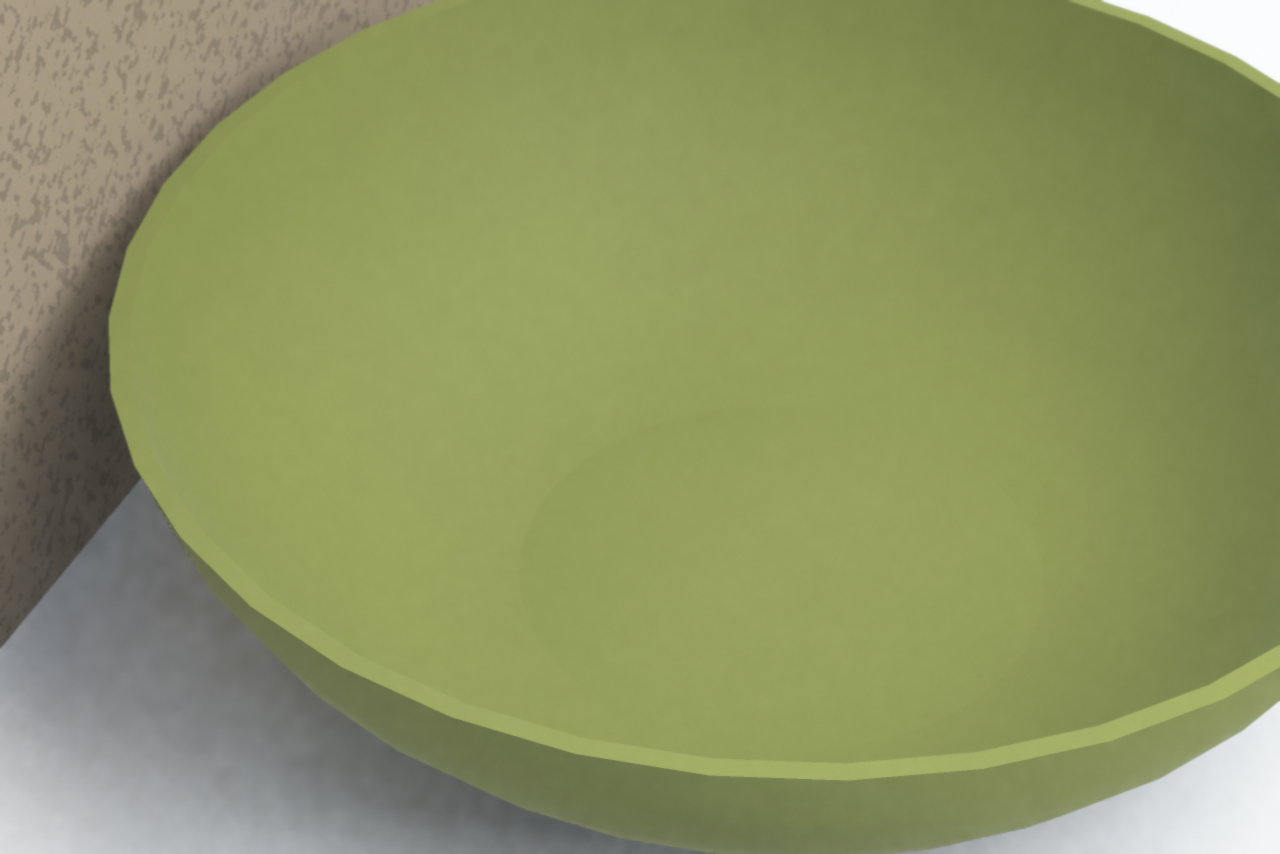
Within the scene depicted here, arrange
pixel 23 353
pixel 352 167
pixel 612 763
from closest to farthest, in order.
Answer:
pixel 612 763
pixel 23 353
pixel 352 167

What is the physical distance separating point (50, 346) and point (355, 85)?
7.1cm

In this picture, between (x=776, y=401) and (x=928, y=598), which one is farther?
(x=776, y=401)

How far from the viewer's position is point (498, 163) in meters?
0.596

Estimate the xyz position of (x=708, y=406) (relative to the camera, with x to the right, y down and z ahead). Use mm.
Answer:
(11, -3, 589)

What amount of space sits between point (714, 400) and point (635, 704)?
0.071m

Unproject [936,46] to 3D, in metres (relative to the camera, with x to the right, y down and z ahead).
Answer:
(0.048, -0.062, 0.601)

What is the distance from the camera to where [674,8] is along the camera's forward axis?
1.974 ft

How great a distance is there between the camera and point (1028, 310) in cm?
59.3

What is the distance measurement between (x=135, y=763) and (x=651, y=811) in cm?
9.9

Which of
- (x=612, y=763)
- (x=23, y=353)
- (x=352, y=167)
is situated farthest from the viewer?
(x=352, y=167)

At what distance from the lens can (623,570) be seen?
558 mm

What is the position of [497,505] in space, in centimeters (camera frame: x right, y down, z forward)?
(-2.2, 1.2, 56.9)

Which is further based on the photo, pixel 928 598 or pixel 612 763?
pixel 928 598

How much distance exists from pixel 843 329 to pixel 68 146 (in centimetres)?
13.5

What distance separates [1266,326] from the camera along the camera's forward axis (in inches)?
22.34

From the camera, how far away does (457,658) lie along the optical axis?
54.0cm

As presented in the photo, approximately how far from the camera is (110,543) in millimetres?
569

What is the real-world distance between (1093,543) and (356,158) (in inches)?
5.08

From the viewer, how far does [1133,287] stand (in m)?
0.586

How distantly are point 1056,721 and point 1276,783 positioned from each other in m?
0.032

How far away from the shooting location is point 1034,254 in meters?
0.595
